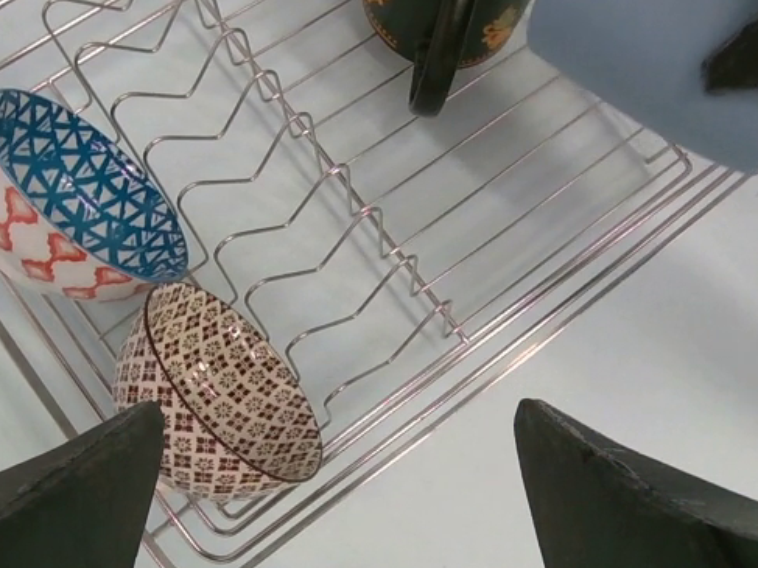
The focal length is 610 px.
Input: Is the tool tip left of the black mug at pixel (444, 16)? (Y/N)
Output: Y
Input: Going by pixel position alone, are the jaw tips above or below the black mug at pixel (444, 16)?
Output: below
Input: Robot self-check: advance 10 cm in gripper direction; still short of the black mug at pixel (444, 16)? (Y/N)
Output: Y
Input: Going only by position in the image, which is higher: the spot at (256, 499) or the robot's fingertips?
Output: the robot's fingertips
